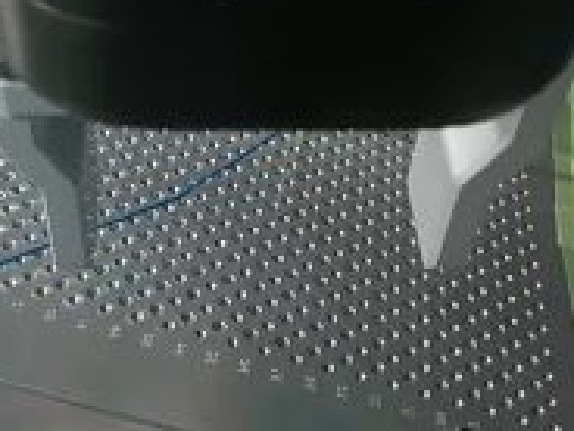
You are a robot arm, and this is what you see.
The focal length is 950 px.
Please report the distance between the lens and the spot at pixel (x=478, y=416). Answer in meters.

Maybe 0.58 meters.

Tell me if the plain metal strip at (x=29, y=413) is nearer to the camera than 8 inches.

Nope.

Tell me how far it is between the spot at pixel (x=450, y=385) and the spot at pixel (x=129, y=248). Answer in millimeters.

Best guess: 217 millimeters.

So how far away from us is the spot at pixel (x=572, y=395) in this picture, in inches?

It's about 24 inches away.

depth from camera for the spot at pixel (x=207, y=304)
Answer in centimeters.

59 centimeters from the camera.

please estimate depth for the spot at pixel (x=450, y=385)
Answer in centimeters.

The camera is 60 centimeters from the spot at pixel (x=450, y=385).

